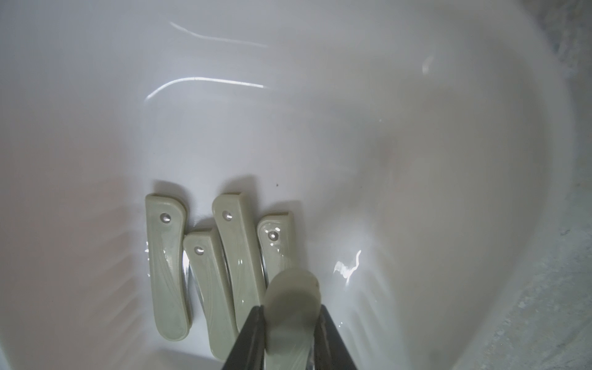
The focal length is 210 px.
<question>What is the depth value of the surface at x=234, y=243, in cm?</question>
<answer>about 12.8 centimetres</answer>
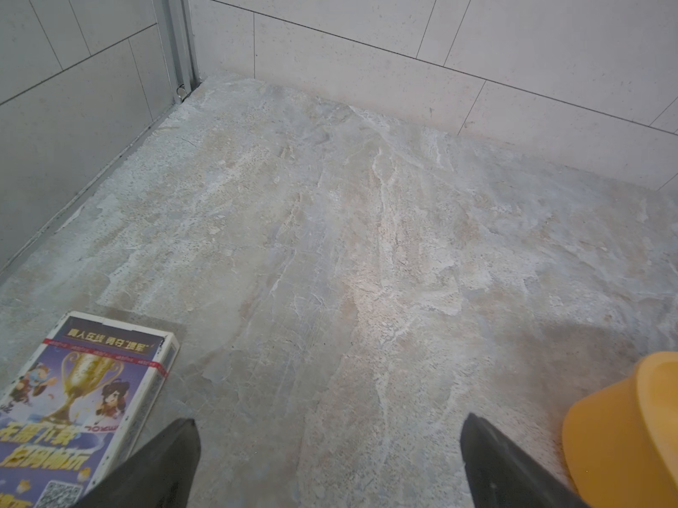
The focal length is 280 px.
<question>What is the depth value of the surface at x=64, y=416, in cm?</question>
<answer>about 12.3 centimetres</answer>
